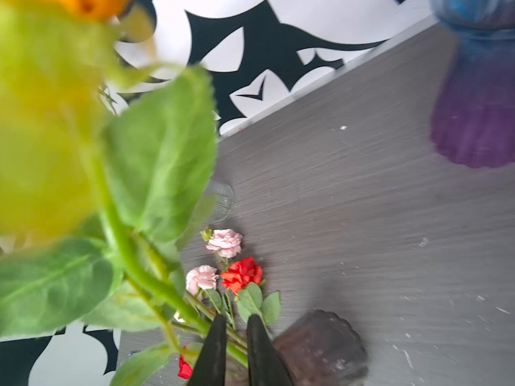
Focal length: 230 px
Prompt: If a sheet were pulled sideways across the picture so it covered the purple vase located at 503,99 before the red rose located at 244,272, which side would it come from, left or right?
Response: right

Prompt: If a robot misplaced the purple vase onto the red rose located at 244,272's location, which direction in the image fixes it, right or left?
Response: right

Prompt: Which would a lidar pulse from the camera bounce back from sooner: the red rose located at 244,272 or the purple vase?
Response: the purple vase

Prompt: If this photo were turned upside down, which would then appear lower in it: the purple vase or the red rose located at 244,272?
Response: the purple vase

